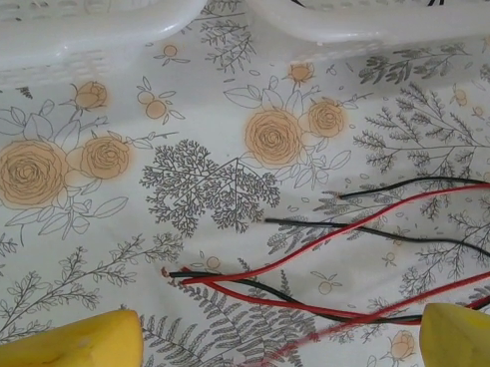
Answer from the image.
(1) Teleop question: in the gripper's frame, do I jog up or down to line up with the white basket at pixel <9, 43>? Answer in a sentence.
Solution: It's up.
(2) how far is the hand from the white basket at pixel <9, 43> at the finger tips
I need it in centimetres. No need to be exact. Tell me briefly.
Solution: roughly 13 cm
